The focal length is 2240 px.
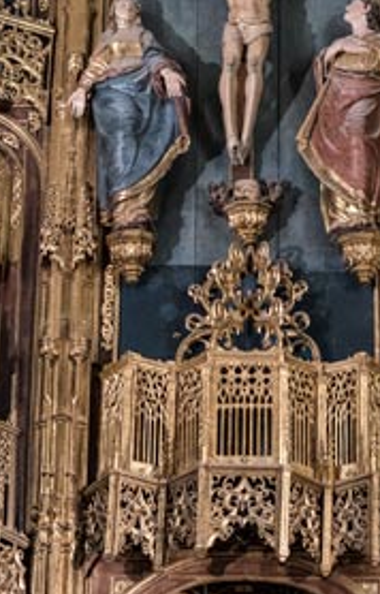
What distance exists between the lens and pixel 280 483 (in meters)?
16.5

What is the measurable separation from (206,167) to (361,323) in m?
1.96

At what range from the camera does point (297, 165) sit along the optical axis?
18.7 metres

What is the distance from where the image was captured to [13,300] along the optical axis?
725 inches

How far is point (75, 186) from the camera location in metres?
18.4

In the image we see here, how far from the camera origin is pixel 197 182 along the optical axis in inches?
734

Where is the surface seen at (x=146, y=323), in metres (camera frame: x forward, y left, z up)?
(17.98, 0.35, -0.21)

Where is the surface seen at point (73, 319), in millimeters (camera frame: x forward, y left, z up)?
(17806, 925, -179)

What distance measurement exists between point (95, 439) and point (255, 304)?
5.56ft

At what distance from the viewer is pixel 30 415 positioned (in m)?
17.6

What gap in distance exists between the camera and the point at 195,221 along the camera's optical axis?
60.6 feet

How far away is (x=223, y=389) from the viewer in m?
17.0

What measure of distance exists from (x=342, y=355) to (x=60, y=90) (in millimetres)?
3453

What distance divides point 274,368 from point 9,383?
2.32m

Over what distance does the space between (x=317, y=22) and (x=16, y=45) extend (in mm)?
2603

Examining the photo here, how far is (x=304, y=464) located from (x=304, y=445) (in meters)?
0.19

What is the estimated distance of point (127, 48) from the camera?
18798mm

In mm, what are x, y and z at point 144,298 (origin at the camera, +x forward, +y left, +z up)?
(18101, 371, -9)
